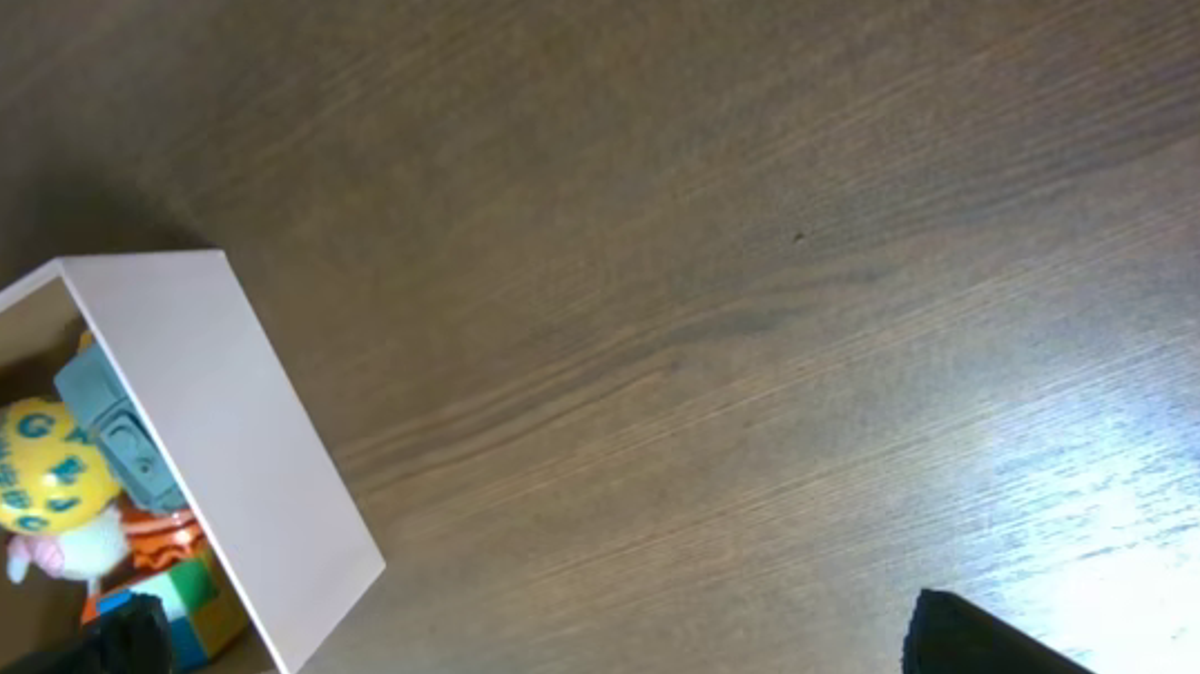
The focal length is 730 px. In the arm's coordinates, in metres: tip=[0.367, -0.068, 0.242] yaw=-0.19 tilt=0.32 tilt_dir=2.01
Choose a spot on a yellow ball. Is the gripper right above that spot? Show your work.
Yellow ball: pixel (41, 474)
Spot straight below the gripper: (626, 356)
Offset right in the image ≈ -0.250 m
Offset up in the image ≈ -0.049 m
Image right, in the arm's axes = (cos(yaw), sin(yaw)) = (cos(-0.19), sin(-0.19)) = (0.982, -0.189)
Image up, in the arm's axes = (-sin(yaw), cos(yaw)) = (0.189, 0.982)
Move = offset right * image right + offset up * image up = -0.250 * (0.982, -0.189) + (-0.049) * (0.189, 0.982) = (-0.255, -0.001) m
New position = tip + move = (0.367, -0.068) + (-0.255, -0.001) = (0.112, -0.069) m
Length of the move = sqrt((-0.255)^2 + (-0.001)^2) = 0.255 m
Lined up (within 0.02 m)? 0.255 >= 0.02, so no
